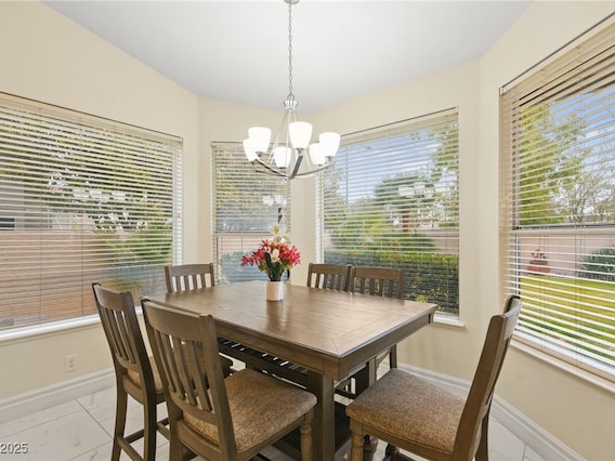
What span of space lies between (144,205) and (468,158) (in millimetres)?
2941

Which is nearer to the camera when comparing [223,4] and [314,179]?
[223,4]

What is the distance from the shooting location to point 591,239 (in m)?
1.66

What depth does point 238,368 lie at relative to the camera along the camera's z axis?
3079 millimetres

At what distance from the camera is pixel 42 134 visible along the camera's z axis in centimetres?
234

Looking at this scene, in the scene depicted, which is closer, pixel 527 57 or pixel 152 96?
pixel 527 57

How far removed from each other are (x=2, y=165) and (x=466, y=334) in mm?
3692

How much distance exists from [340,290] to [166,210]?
194cm

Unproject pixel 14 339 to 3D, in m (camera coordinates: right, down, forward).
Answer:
(-2.01, 0.75, 2.17)

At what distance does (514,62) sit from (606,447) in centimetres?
234

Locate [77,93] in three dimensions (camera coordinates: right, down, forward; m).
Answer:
(-1.81, -1.08, 2.48)

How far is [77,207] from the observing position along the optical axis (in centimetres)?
253

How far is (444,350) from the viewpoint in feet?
8.78

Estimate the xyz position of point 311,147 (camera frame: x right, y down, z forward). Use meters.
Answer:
(0.03, -0.56, 2.10)

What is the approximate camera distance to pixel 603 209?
1.60 metres

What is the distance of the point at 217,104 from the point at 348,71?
1.53m

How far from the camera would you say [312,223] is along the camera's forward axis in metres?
3.69

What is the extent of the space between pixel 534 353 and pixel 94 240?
133 inches

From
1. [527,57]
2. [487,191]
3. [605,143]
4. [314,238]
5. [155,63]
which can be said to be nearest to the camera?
[605,143]

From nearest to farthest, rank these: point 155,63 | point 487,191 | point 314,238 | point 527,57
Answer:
point 527,57 → point 487,191 → point 155,63 → point 314,238

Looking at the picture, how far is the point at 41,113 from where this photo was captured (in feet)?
7.65

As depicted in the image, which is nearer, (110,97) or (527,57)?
(527,57)

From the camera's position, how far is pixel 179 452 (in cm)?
134
